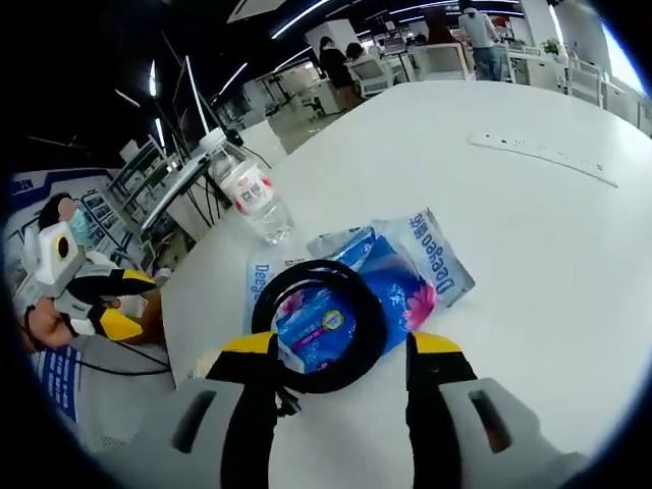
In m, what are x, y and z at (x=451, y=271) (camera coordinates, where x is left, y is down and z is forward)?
(-0.087, 0.025, 0.143)

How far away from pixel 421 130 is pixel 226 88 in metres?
5.11

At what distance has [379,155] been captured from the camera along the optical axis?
35.3cm

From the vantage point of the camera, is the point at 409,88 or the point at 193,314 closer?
the point at 193,314

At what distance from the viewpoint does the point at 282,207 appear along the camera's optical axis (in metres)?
0.28

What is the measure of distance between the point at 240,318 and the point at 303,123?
15.110 feet

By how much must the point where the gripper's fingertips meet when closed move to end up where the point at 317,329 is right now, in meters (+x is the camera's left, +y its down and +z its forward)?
(0.026, 0.019, 0.036)

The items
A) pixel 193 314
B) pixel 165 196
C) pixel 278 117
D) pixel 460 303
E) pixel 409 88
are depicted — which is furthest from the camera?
pixel 278 117

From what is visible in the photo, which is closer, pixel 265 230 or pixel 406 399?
pixel 406 399

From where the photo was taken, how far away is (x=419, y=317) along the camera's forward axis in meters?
0.14

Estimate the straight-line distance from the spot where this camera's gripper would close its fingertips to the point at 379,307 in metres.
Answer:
0.03

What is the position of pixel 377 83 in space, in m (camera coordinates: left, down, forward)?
(-0.528, -1.937, 2.132)

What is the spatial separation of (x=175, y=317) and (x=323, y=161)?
0.42 metres

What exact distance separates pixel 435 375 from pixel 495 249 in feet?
0.48

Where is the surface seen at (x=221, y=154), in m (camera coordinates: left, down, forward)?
(0.132, -0.098, 0.212)

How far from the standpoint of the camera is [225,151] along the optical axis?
0.21 meters

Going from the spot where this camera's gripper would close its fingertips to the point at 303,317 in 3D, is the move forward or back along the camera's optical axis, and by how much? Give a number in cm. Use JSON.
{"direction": "forward", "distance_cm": 3.6}

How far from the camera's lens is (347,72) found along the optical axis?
2559mm

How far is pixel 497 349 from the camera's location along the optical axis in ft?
0.35

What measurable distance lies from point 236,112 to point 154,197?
101.58 inches

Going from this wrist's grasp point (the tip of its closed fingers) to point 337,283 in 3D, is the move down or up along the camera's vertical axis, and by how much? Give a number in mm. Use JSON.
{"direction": "up", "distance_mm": 21}

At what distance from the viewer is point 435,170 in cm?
26.4

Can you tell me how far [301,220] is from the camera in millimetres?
311

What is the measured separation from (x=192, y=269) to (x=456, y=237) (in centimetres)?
45.9

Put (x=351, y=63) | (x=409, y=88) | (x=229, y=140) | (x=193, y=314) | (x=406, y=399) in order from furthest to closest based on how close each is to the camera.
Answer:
(x=351, y=63) > (x=409, y=88) > (x=229, y=140) > (x=193, y=314) > (x=406, y=399)

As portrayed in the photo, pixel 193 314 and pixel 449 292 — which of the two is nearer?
pixel 449 292

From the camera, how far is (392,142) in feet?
1.21
